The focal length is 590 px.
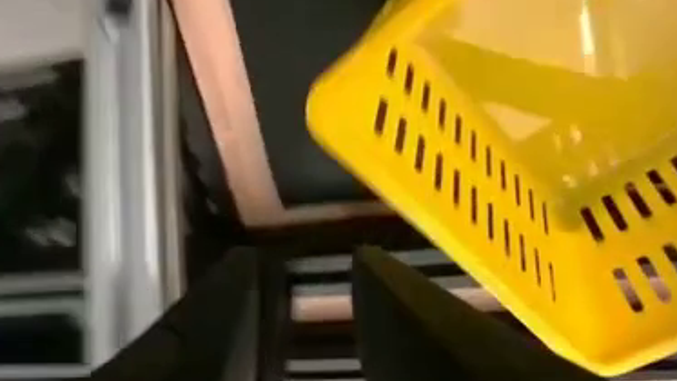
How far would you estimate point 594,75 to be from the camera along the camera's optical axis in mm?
184

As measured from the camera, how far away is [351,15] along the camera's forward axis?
17.8 centimetres

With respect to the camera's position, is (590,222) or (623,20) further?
(590,222)

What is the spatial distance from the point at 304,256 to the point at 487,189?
0.082 meters

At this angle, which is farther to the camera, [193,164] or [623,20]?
[193,164]

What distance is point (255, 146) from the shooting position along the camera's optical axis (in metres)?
0.211

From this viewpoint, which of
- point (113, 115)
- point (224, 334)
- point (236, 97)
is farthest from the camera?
point (236, 97)

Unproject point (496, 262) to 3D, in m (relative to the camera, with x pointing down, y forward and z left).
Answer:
(0.020, 0.175, -0.044)

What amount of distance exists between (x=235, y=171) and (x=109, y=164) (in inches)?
2.44

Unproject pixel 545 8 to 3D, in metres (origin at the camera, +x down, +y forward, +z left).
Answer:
(-0.051, 0.172, -0.057)

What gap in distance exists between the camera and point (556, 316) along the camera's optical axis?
18.5 cm

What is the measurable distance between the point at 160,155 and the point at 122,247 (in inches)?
1.11

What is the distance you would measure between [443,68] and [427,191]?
46mm

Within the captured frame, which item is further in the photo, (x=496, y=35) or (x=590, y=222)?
(x=590, y=222)

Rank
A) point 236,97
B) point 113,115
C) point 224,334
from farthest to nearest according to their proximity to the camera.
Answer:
point 236,97
point 113,115
point 224,334

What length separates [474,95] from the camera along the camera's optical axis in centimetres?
19.3

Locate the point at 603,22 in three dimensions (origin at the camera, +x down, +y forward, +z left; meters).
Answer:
(-0.047, 0.173, -0.073)

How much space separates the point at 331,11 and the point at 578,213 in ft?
0.361

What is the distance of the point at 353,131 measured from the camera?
0.487 feet

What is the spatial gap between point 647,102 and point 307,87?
4.01 inches

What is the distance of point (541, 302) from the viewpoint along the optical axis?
18.4 centimetres

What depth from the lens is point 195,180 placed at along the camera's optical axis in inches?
8.78

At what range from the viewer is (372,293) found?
0.092m
